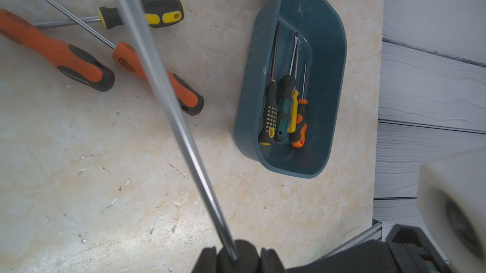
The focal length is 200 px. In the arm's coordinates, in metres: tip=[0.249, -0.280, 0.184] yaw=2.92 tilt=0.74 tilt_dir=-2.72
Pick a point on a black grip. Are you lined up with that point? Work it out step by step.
Black grip: at (239, 268)
Spot straight below the gripper: (145, 179)
Error right in the image ~ -0.008 m (measured parallel to the ground, though from here the point appears right of the landing spot)
Error up in the image ~ 0.004 m
Image right, in the arm's axes = (cos(yaw), sin(yaw)) = (cos(2.92), sin(2.92)) = (-0.976, 0.220)
Image up, in the arm's axes = (-sin(yaw), cos(yaw)) = (-0.220, -0.976)
Move = error right * image right + error up * image up = -0.008 * (-0.976, 0.220) + 0.004 * (-0.220, -0.976) = (0.007, -0.006) m
New position = tip + move = (0.249, -0.280) + (0.007, -0.006) = (0.256, -0.286) m
Distance to move = sqrt(0.007**2 + (-0.006)**2) = 0.009 m
Lined up (within 0.02 m)? 0.009 < 0.02, so yes
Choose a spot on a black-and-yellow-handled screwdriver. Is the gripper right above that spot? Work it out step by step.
Black-and-yellow-handled screwdriver: at (152, 10)
Spot straight below the gripper: (145, 179)
Error right in the image ~ 0.004 m
Error up in the image ~ 0.166 m
Image right, in the arm's axes = (cos(yaw), sin(yaw)) = (cos(2.92), sin(2.92)) = (-0.976, 0.220)
Image up, in the arm's axes = (-sin(yaw), cos(yaw)) = (-0.220, -0.976)
Move = error right * image right + error up * image up = 0.004 * (-0.976, 0.220) + 0.166 * (-0.220, -0.976) = (-0.040, -0.161) m
New position = tip + move = (0.249, -0.280) + (-0.040, -0.161) = (0.209, -0.441) m
Distance to move = sqrt((-0.040)**2 + (-0.161)**2) = 0.166 m
Lined up (within 0.02 m)? 0.166 >= 0.02, so no
